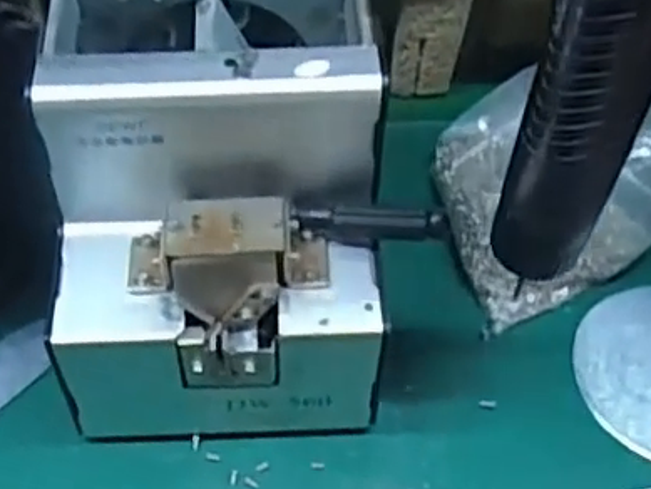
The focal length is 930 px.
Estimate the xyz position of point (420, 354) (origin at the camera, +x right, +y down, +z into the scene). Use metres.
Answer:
(0.043, 0.050, 0.424)

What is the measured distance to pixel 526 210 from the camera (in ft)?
1.066

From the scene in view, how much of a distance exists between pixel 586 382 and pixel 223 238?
187 millimetres

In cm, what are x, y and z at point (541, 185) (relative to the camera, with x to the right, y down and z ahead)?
(7.1, -2.0, 31.5)

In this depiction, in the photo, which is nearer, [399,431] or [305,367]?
[305,367]

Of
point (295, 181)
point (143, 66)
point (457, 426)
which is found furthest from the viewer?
point (457, 426)

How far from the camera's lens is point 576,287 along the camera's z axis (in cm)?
45.2

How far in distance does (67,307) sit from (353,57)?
0.454 feet

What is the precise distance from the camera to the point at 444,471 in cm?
39.1

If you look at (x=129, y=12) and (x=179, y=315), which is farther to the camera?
(x=129, y=12)

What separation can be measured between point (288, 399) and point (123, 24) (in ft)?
0.570

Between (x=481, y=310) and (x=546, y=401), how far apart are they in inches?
2.04

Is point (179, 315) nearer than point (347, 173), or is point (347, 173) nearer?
point (179, 315)

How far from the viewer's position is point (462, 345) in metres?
0.429

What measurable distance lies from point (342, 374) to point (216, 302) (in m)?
0.061

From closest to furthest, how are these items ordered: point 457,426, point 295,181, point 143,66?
point 143,66 → point 295,181 → point 457,426

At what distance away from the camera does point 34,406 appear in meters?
0.406

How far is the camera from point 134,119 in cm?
32.6

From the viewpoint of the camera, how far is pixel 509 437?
1.325 ft

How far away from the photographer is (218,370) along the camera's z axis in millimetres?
353

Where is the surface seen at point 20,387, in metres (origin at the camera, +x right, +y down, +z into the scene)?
(-0.137, 0.065, 0.410)

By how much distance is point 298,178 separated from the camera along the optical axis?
36.7 centimetres

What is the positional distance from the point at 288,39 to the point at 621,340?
0.204m
